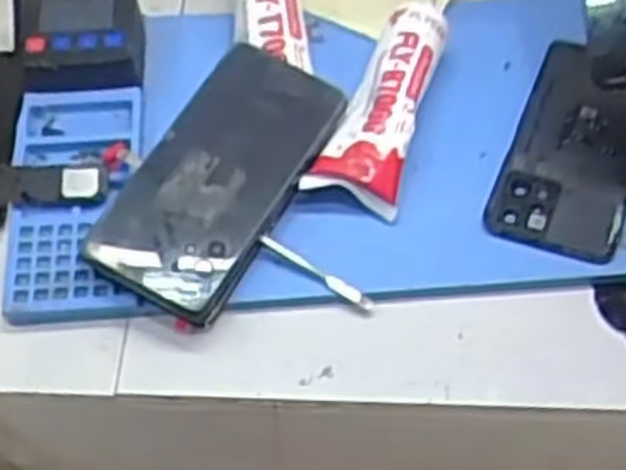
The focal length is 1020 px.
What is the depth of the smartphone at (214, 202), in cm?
55.2
